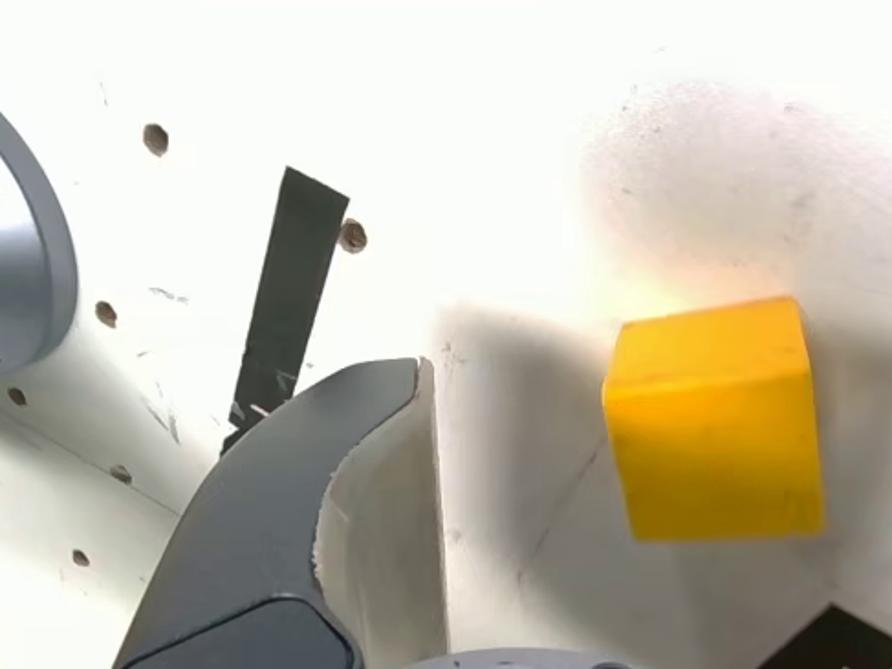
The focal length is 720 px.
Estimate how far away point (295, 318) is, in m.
0.217
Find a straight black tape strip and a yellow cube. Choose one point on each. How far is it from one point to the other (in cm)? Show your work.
Straight black tape strip: at (286, 288), depth ≈ 21.3 cm
Yellow cube: at (717, 418), depth ≈ 14.5 cm
Offset across the image ≈ 10.9 cm
Depth offset = 21.3 − 14.5 = 6.8 cm
Distance = √(offset across the image² + depth offset²) = √(10.9² + 6.8²) = 12.8 cm
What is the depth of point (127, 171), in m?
0.212
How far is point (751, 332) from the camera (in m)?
0.155
